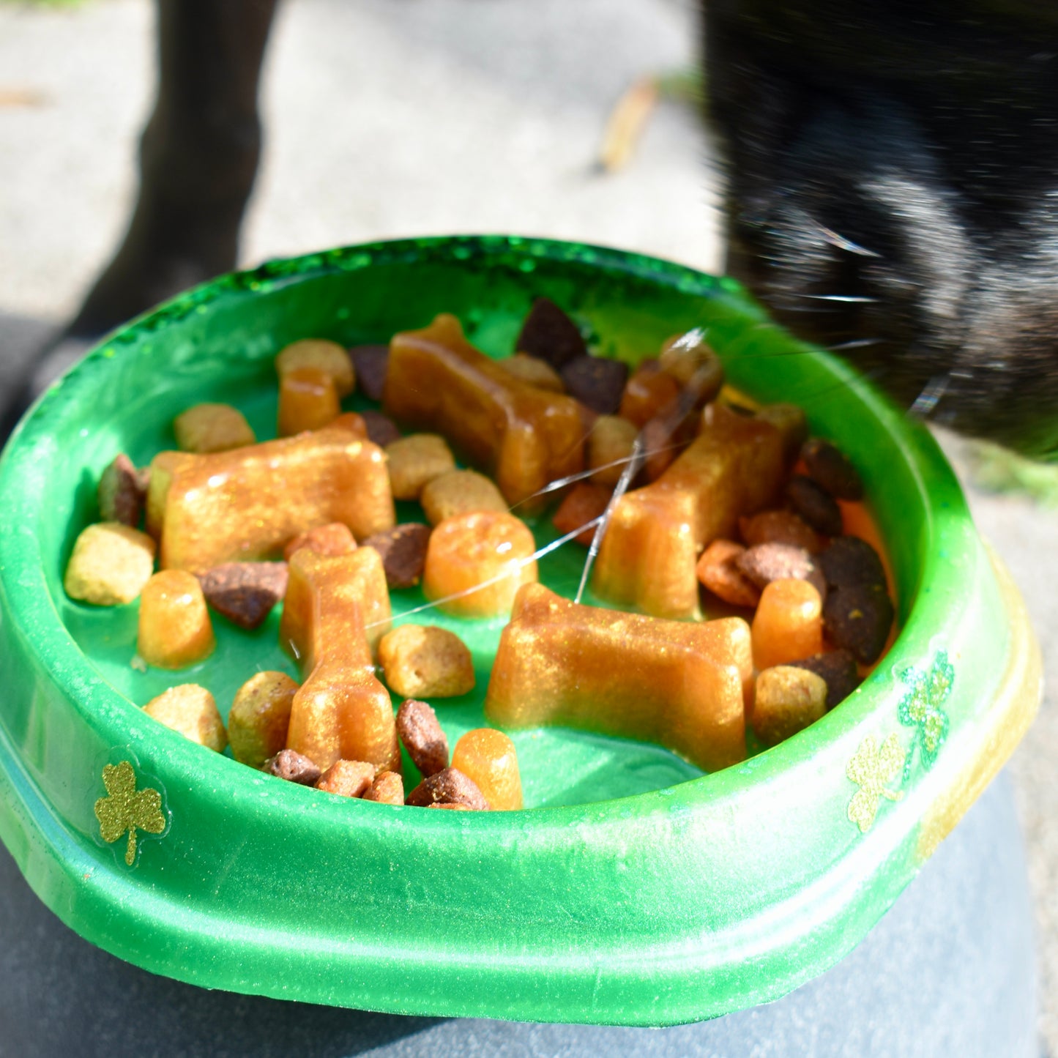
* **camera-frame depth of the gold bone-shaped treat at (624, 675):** 294 millimeters
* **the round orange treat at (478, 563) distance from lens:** 312 millimeters
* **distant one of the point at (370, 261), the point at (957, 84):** The point at (370, 261)
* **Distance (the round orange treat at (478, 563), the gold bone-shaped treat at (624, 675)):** 33 millimeters
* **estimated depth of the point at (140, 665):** 305 millimeters
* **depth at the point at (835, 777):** 268 millimeters
